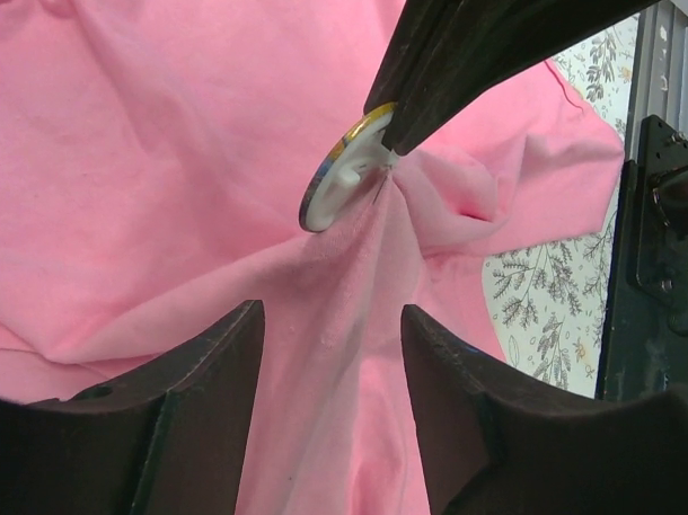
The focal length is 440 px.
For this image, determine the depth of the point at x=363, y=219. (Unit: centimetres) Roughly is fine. ~13 cm.
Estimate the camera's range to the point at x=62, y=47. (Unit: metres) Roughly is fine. ~0.23 m.
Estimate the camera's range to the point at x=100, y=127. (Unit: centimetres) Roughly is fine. ~23 cm.
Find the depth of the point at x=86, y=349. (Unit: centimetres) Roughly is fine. ~19 cm.
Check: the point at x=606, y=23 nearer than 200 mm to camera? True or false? True.
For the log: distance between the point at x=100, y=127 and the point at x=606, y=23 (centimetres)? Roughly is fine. ~22 cm.
